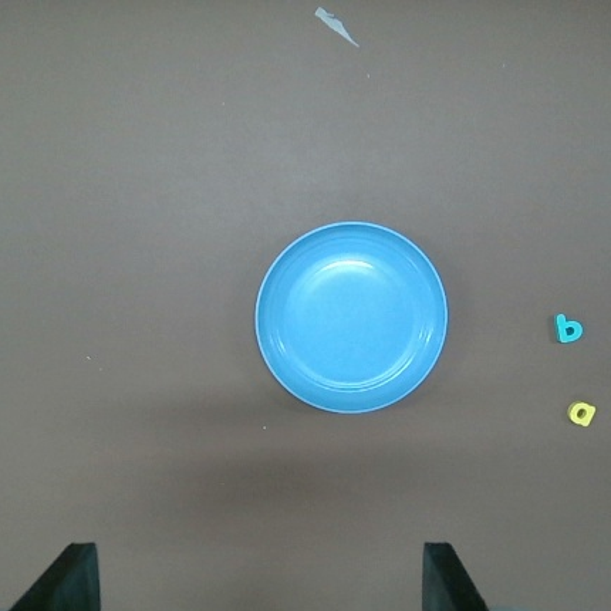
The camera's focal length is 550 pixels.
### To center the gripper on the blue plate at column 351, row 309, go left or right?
right

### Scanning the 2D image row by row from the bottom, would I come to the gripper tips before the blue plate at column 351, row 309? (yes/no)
Yes

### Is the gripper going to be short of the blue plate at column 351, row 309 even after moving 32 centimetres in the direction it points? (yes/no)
Yes

